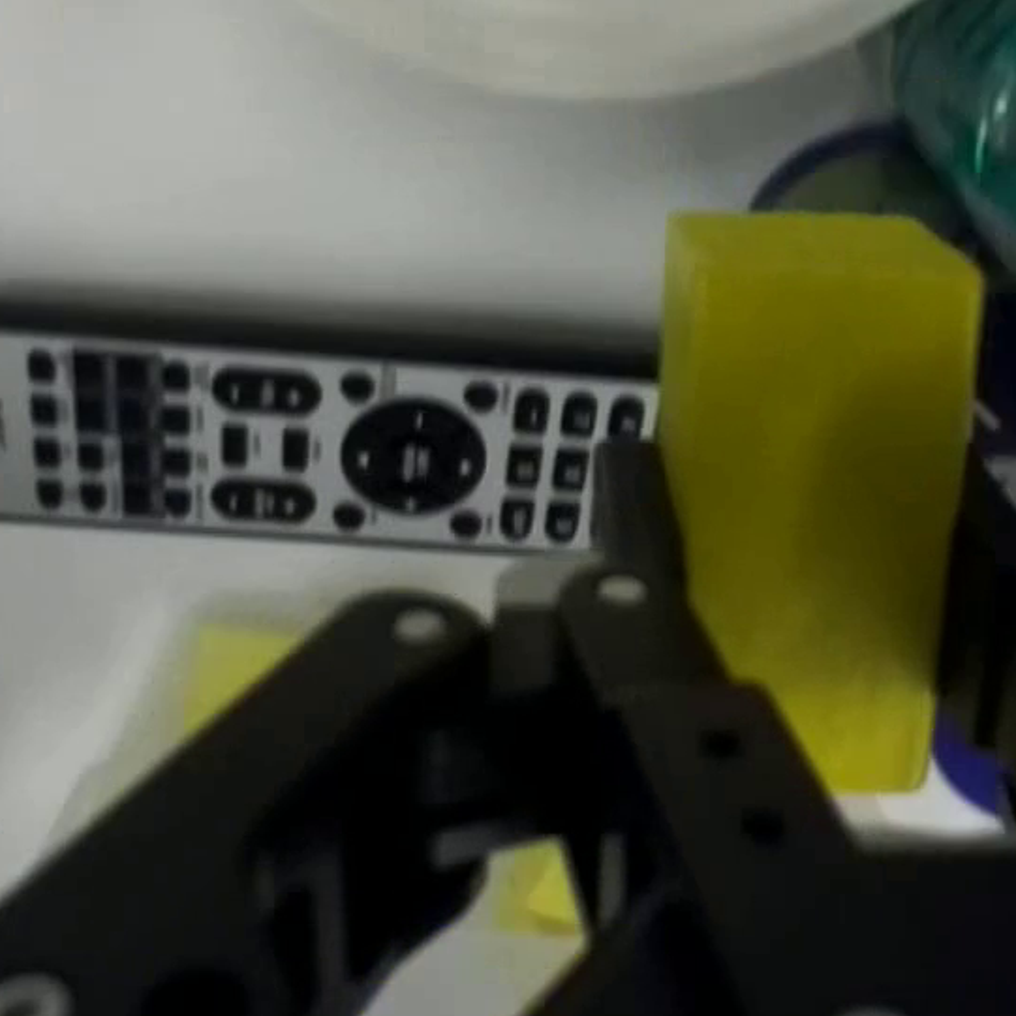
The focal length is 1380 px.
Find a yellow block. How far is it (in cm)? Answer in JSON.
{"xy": [819, 299], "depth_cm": 14.1}
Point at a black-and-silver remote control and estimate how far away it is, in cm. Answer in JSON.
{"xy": [160, 421], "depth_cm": 27.3}
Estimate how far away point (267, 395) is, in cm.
27.0
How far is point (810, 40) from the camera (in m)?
0.192
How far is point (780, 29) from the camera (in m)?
0.191
